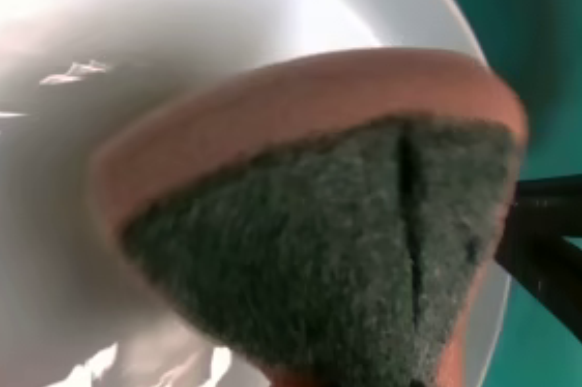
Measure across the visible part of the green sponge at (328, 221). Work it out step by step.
True size ≈ 3.8 cm
Edges: (247, 355), (392, 116)
Size in pixels = √((392 − 247)² + (355 − 116)²) = 280 px
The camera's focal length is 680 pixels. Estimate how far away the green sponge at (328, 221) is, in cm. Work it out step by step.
Distance from the camera = focal length × true size / size in pixels = 680 × 3.8 / 280 = 9.2 cm
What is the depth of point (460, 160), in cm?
10.0
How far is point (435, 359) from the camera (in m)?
0.09
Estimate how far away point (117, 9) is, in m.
0.12
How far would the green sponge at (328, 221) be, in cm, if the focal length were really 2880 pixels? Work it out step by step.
Distance from the camera = focal length × true size / size in pixels = 2880 × 3.8 / 280 = 39.1 cm
